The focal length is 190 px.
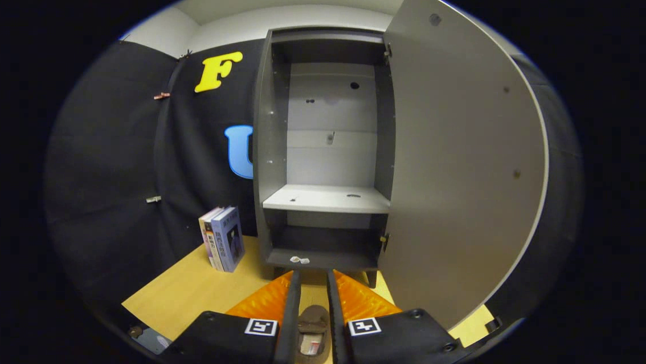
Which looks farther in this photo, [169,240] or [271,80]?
[169,240]

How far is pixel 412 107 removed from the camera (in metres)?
0.31

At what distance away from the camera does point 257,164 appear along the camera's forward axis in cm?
41.0

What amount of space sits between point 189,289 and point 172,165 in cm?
68.2

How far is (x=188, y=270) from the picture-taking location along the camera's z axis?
467 mm

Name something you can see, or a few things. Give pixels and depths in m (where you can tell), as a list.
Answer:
- shoe cabinet [325, 152]: 0.702 m
- wooden table [185, 300]: 0.315 m
- brown shoe [312, 334]
- light shelf [327, 198]: 0.507 m

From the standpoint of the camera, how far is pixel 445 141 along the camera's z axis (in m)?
0.22

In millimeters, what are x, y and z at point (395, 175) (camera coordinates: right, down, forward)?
(169, -19, 416)

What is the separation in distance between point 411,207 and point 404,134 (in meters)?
0.17

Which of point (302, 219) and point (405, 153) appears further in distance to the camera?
point (302, 219)

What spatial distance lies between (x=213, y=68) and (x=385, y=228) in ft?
3.73

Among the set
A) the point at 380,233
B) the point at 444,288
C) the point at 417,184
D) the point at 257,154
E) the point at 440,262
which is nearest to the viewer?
the point at 444,288

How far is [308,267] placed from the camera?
0.44 m

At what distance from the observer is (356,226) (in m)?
0.73

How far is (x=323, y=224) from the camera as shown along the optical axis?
73.4cm

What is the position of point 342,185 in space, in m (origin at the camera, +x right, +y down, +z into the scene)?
(0.074, 0.016, 0.723)

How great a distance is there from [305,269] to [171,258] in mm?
850

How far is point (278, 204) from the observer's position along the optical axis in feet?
1.43
